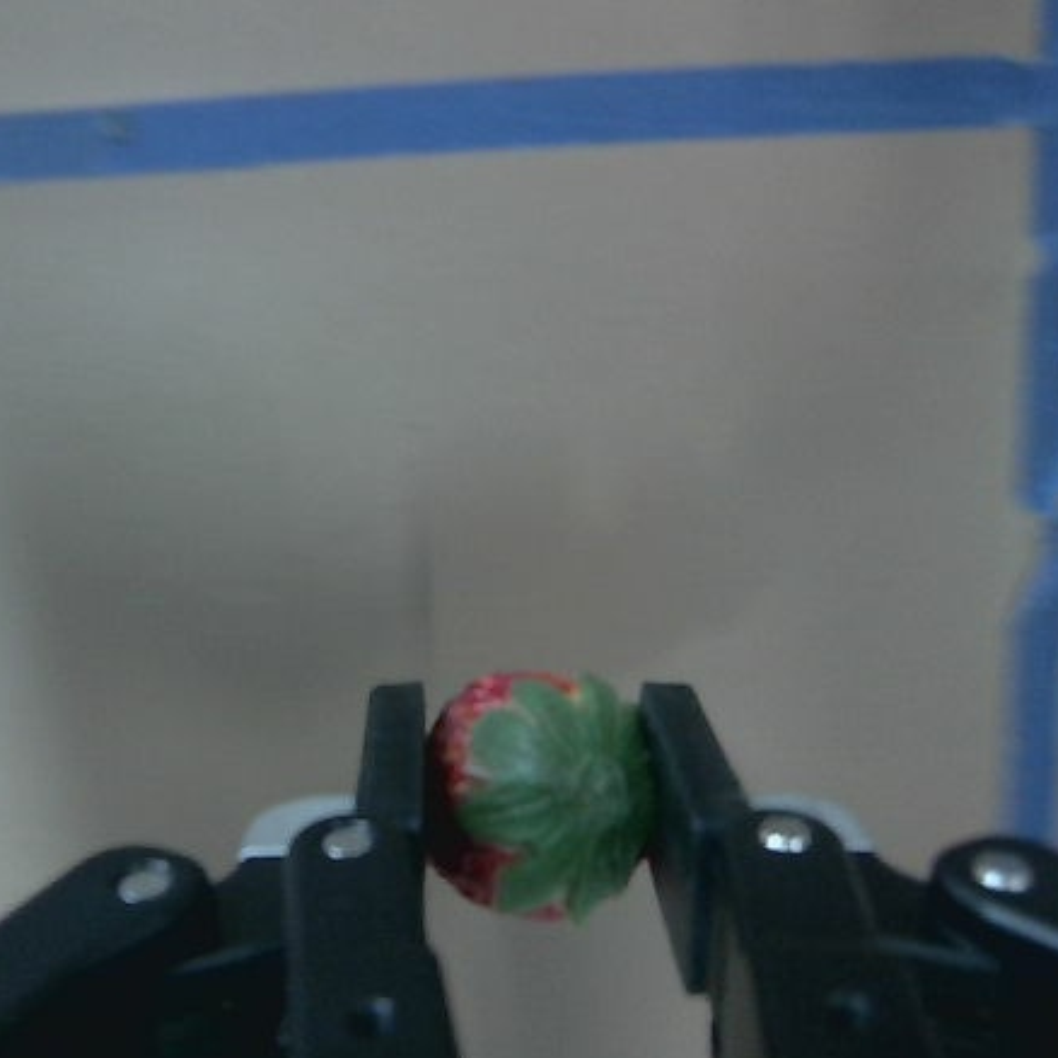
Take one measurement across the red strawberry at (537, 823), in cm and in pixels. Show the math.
Actual size ≈ 2.9 cm
Edges: (533, 917), (544, 675)
Size in pixels = √((544 − 533)² + (917 − 675)²) = 242 px
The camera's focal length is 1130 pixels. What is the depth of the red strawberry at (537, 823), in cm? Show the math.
Distance = focal length × actual size / size in pixels = 1130 × 2.9 / 242 = 13.5 cm
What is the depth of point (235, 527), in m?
0.171
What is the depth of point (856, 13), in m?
0.157
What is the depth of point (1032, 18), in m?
0.157
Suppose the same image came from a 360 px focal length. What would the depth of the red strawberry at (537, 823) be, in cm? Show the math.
Distance = focal length × actual size / size in pixels = 360 × 2.9 / 242 = 4.3 cm
